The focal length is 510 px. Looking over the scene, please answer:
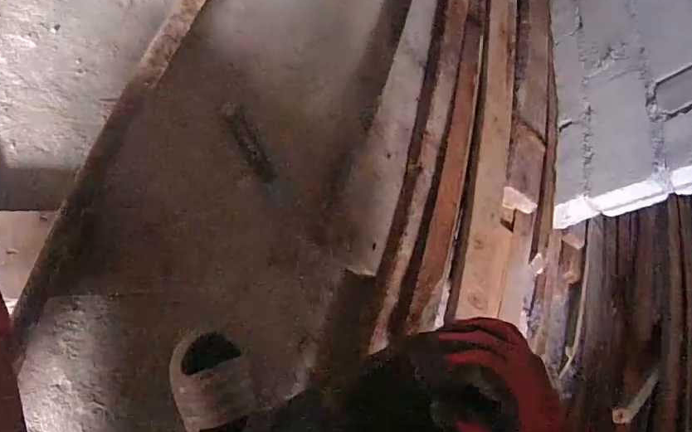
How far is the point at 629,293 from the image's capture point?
1.330 m

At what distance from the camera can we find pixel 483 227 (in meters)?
0.948

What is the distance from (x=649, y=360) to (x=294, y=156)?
1046 mm

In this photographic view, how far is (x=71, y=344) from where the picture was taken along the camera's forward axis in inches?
24.05

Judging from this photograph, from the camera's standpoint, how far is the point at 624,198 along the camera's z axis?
109.5 centimetres

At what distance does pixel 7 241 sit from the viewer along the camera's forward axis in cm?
55.4

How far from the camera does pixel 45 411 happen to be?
56.9 centimetres

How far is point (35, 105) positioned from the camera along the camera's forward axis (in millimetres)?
657

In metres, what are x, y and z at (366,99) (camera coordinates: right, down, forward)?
(0.046, -0.234, 1.014)

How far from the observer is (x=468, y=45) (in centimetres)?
117.2

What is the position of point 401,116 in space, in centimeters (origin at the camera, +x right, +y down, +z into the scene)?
(11.8, -20.1, 102.9)

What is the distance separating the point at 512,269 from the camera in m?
1.142

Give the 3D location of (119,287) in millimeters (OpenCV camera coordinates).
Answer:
(-321, 104, 672)

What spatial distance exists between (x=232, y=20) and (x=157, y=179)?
39.0 centimetres
